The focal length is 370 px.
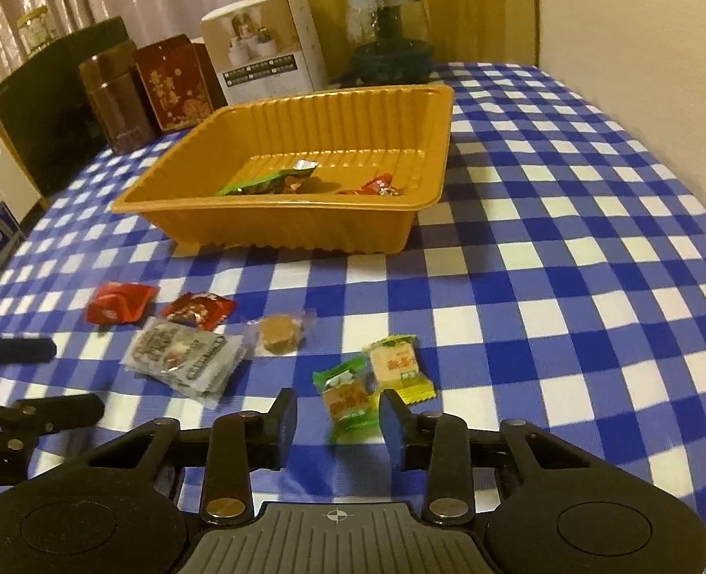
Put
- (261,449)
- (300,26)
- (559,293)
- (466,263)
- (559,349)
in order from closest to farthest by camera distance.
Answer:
(261,449)
(559,349)
(559,293)
(466,263)
(300,26)

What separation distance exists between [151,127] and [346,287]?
54.2 centimetres

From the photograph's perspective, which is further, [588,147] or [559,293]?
[588,147]

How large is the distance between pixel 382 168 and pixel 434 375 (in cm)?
23.0

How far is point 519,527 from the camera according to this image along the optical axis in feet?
0.157

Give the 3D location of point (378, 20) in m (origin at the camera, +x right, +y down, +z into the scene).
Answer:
(0.040, -0.376, 0.441)

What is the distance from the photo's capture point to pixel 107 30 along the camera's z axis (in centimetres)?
67.0

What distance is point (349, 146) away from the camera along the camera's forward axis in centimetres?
39.5

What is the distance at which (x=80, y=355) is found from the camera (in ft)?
0.832

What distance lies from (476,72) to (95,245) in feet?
2.061

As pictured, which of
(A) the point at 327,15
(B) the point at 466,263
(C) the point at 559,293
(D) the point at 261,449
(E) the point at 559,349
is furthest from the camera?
(A) the point at 327,15

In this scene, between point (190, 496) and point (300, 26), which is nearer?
point (190, 496)

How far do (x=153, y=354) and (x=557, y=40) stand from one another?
2.350 feet

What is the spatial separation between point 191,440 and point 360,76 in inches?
23.36

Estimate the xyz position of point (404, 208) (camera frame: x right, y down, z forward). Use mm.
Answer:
(29, -43, 206)

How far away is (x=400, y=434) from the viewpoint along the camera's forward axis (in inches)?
3.66

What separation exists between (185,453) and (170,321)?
0.640 ft

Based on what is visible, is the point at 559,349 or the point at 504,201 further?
the point at 504,201

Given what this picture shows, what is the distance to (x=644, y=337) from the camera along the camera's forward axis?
0.620 ft

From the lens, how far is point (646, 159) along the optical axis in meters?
0.319

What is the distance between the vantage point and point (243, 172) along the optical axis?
0.413 m

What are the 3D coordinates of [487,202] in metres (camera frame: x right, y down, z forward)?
(0.113, -0.071, 0.302)

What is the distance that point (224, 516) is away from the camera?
0.171 feet
